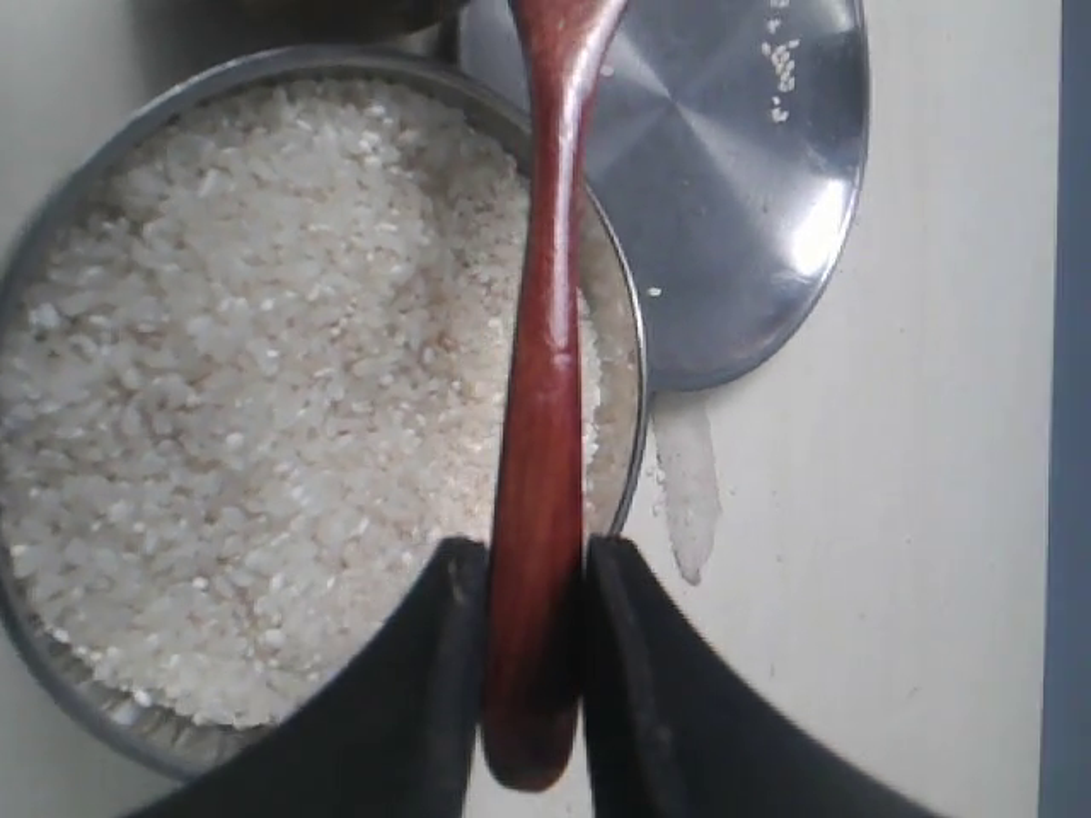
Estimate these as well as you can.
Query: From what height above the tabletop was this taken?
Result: The camera is 20.6 centimetres above the tabletop.
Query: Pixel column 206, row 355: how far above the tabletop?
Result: Relative to the tabletop, the height of pixel column 206, row 355 is 6.2 centimetres.
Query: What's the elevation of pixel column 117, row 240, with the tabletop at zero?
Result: Relative to the tabletop, the height of pixel column 117, row 240 is 5.9 centimetres.
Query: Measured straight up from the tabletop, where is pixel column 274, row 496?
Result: Pixel column 274, row 496 is 6.1 centimetres above the tabletop.
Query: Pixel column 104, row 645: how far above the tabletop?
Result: Relative to the tabletop, the height of pixel column 104, row 645 is 5.5 centimetres.
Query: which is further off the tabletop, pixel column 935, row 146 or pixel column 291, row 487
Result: The one that's higher is pixel column 291, row 487.
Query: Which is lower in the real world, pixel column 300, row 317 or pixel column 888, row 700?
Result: The one that's lower is pixel column 888, row 700.
